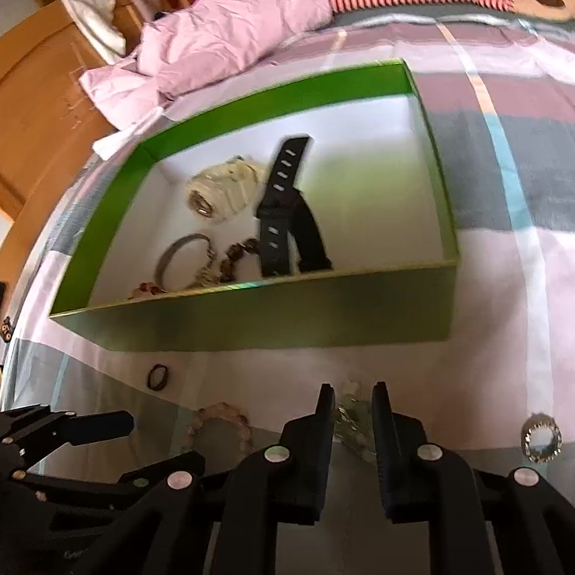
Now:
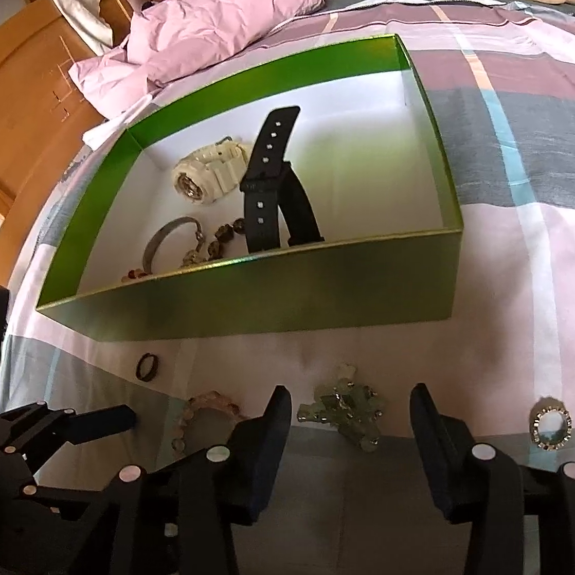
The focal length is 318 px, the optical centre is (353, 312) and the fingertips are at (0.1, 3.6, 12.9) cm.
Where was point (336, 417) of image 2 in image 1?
[340, 429]
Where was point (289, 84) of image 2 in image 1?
[298, 105]
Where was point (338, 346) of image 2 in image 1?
[343, 364]
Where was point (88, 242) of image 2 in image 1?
[100, 253]
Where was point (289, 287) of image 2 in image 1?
[300, 310]
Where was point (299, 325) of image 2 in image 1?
[307, 343]
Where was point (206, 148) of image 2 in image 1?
[217, 167]
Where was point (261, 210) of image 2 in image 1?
[274, 235]
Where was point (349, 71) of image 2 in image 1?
[357, 94]
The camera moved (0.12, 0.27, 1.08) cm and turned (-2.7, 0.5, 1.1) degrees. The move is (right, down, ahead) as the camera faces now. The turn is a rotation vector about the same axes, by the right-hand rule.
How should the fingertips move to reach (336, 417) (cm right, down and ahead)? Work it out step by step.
In image 1: (340, 429)
Lens distortion: small
Without the rotation = (340, 429) rotated by (2.7, -0.5, -1.1) degrees = (340, 413)
Shift in x = 340 - 336 = 4 px, too small to triangulate
Depth: about 14.9 cm
Right of the camera: about -0.8 cm
Down from the camera: about 5.1 cm
From the fingertips = (right, down, depth) - fingertips = (-0.8, 5.1, 14.9) - (0.1, 3.6, 12.9) = (-0.9, 1.5, 2.0) cm
Between the fingers? no
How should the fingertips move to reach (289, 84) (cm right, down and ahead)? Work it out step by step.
In image 1: (298, 105)
Lens distortion: too large to triangulate
Depth: about 21.2 cm
Right of the camera: about -5.4 cm
Down from the camera: about -19.2 cm
From the fingertips = (right, down, depth) - fingertips = (-5.4, -19.2, 21.2) - (0.1, 3.6, 12.9) = (-5.5, -22.8, 8.3) cm
Between the fingers? no
